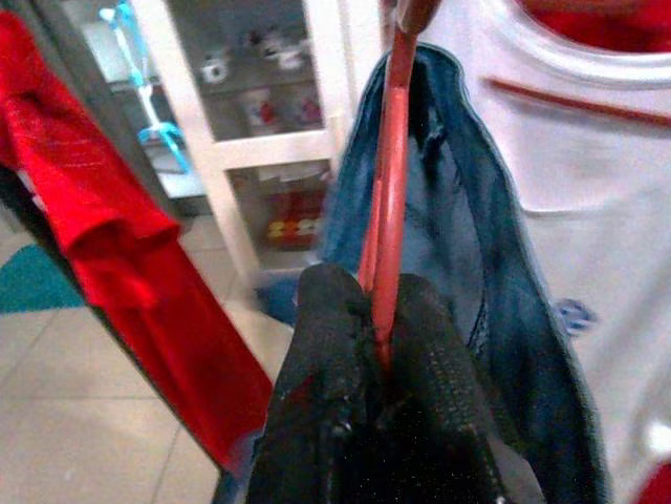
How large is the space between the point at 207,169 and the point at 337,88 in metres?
0.312

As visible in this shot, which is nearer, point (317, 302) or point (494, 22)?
point (317, 302)

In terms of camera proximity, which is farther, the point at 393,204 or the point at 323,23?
the point at 323,23

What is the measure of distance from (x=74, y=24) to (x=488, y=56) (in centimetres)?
111.1

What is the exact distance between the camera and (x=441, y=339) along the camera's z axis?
0.214 feet

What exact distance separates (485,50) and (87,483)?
1043 millimetres

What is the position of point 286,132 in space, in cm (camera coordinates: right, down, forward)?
(-11.0, -25.1, 93.7)

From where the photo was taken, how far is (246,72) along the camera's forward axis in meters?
0.868

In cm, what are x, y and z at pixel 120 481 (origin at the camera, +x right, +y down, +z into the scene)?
(-44.0, 47.6, 86.1)

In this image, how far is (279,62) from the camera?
871mm

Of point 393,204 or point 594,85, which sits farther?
point 594,85

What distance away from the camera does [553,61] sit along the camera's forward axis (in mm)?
305

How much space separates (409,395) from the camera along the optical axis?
62mm

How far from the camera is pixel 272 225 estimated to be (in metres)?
1.003

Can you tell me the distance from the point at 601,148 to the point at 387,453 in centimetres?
32.0

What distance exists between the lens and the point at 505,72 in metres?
0.333

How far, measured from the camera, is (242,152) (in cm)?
87.3
